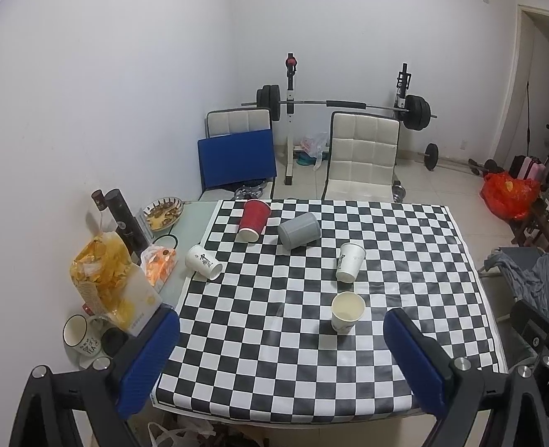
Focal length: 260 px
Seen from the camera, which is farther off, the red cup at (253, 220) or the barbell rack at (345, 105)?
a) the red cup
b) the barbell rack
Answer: b
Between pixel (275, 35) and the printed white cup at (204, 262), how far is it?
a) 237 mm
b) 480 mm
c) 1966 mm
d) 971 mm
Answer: c
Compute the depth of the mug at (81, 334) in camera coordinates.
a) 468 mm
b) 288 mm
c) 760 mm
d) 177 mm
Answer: a
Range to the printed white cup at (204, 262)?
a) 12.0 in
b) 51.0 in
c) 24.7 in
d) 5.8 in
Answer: c
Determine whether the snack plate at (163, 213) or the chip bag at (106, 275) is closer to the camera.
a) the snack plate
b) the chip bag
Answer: b
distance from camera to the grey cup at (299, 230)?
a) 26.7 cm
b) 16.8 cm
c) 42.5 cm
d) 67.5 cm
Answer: d
